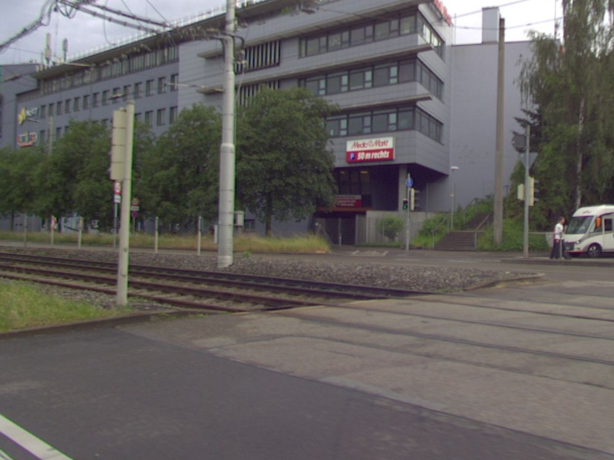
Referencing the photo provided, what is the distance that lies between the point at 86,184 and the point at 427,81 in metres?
30.0

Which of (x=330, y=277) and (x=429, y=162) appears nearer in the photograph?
(x=330, y=277)

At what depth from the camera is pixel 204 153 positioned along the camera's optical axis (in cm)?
4755

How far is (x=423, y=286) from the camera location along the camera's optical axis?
15255 mm

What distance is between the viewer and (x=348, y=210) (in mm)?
56874

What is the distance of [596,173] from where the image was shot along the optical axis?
35.9 metres

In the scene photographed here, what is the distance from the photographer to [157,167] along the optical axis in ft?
157

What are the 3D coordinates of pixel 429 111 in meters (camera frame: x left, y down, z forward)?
(-9.59, -9.12, 49.71)

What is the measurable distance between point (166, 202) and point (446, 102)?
24.9m

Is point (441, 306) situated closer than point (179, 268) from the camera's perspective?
Yes

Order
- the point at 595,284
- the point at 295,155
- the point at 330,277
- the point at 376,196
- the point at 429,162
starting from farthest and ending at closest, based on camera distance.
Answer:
1. the point at 376,196
2. the point at 429,162
3. the point at 295,155
4. the point at 330,277
5. the point at 595,284

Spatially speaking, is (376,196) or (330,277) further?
(376,196)

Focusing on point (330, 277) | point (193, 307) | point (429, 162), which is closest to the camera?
point (193, 307)

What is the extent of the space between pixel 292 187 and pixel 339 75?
15.5 m

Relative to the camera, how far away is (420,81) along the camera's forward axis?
48078mm

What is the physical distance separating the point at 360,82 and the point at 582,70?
2243 cm

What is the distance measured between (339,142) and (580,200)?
2045cm

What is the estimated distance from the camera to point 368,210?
56.3 meters

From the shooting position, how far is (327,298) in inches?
557

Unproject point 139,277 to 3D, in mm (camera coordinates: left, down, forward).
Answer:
(4841, 1353, 20187)

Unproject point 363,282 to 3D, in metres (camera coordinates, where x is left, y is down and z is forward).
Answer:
(-1.48, 1.33, 16.62)

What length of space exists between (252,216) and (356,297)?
29005 millimetres

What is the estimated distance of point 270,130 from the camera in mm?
40042
